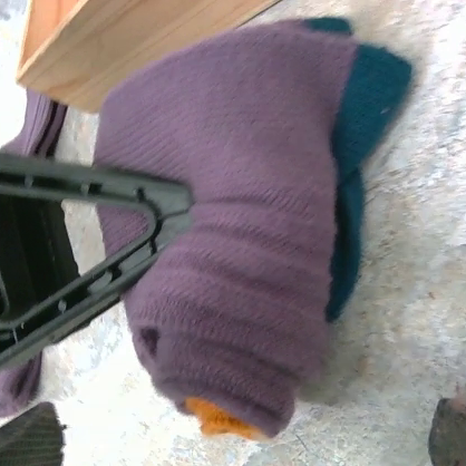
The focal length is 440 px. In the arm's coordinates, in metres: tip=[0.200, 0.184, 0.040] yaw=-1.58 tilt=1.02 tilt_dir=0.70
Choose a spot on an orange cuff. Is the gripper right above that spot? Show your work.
Orange cuff: at (216, 421)
Going straight down, the gripper lands at: (265, 423)
Error right in the image ~ -0.012 m
Error up in the image ~ 0.000 m
Image right, in the arm's axes = (cos(yaw), sin(yaw)) = (cos(-1.58), sin(-1.58)) = (-0.009, -1.000)
Image up, in the arm's axes = (-sin(yaw), cos(yaw)) = (1.000, -0.009)
Move = error right * image right + error up * image up = -0.012 * (-0.009, -1.000) + 0.000 * (1.000, -0.009) = (0.000, 0.012) m
Target = tip + move = (0.200, 0.184) + (0.000, 0.012) = (0.200, 0.196) m
Length of the move = sqrt(0.000**2 + 0.012**2) = 0.012 m
Lined up (within 0.02 m)? 0.012 < 0.02, so yes
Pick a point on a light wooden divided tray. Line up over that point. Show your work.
Light wooden divided tray: at (83, 42)
Going straight down, the gripper lands at: (265, 423)
Error right in the image ~ -0.099 m
Error up in the image ~ 0.159 m
Image right, in the arm's axes = (cos(yaw), sin(yaw)) = (cos(-1.58), sin(-1.58)) = (-0.009, -1.000)
Image up, in the arm's axes = (-sin(yaw), cos(yaw)) = (1.000, -0.009)
Move = error right * image right + error up * image up = -0.099 * (-0.009, -1.000) + 0.159 * (1.000, -0.009) = (0.160, 0.098) m
Target = tip + move = (0.200, 0.184) + (0.160, 0.098) = (0.360, 0.282) m
Length of the move = sqrt(0.160**2 + 0.098**2) = 0.188 m
Lined up to begin with (within 0.02 m)? 0.188 >= 0.02, so no
